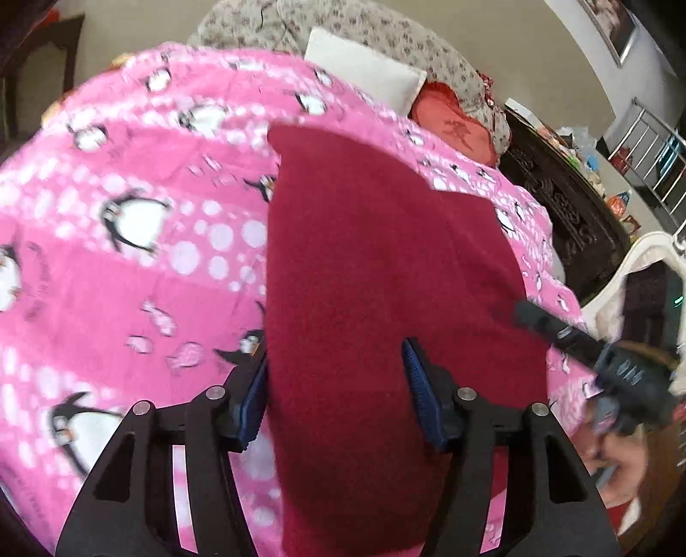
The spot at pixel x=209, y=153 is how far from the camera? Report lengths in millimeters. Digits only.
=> 191
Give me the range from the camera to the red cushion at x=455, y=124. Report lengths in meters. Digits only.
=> 0.762
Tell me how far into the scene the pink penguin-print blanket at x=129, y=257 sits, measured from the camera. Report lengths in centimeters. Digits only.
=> 12.2
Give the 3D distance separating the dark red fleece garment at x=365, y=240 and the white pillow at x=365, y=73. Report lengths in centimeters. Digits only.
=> 77.1
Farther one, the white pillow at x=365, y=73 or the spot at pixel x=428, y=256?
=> white pillow at x=365, y=73
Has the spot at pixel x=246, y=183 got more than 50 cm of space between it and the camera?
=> No.
